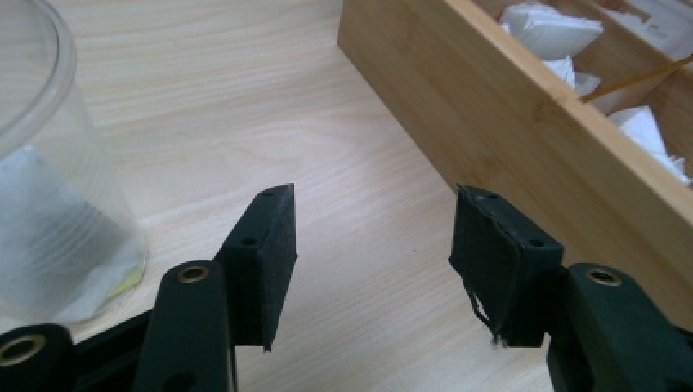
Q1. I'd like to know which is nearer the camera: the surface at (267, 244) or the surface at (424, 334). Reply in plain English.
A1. Closer: the surface at (267, 244)

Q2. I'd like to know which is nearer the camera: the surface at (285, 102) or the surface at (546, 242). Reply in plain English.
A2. Closer: the surface at (546, 242)

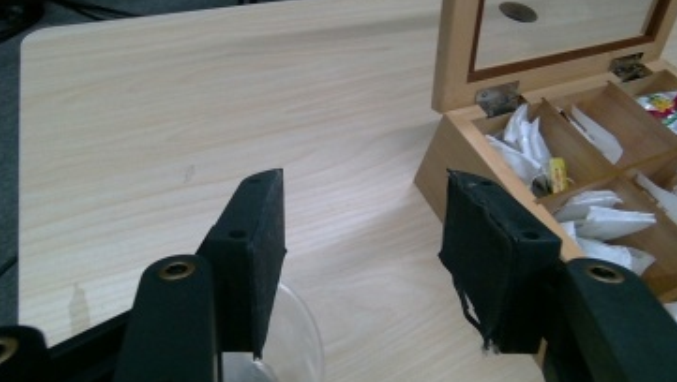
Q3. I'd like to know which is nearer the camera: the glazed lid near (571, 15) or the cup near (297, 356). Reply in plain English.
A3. Closer: the cup

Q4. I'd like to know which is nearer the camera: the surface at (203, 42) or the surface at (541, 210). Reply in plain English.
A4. Closer: the surface at (541, 210)

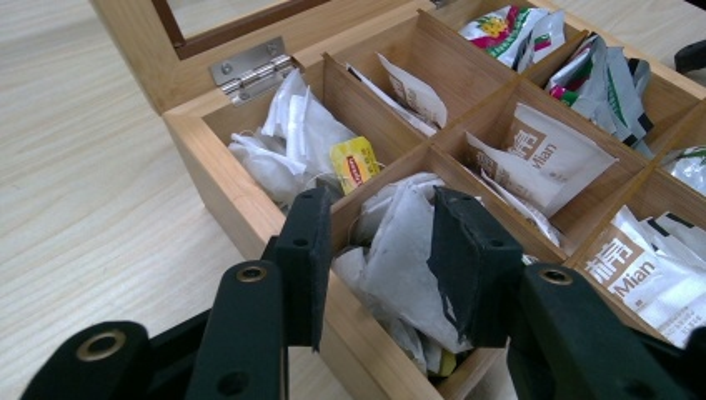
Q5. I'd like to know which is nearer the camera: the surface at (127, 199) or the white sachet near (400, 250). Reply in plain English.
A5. Closer: the white sachet near (400, 250)

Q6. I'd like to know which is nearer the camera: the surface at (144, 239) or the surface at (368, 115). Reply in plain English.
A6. Closer: the surface at (368, 115)

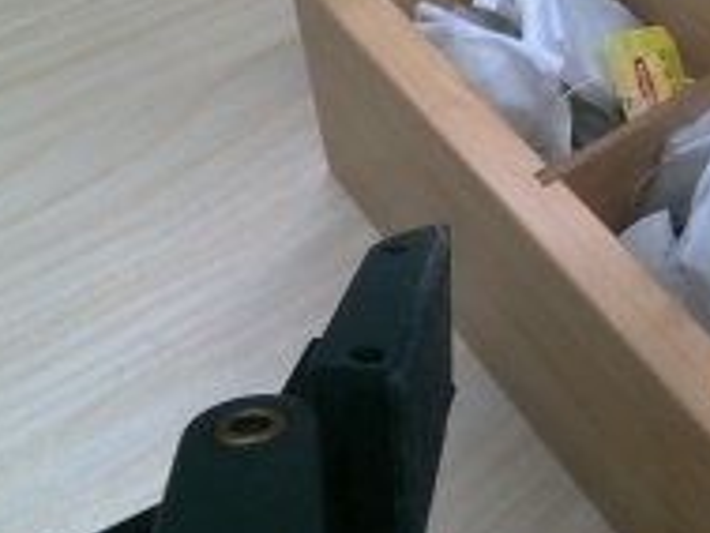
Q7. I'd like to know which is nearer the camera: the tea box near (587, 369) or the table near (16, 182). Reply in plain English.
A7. Closer: the tea box

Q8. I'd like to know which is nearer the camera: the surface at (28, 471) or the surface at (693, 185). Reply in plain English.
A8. Closer: the surface at (693, 185)

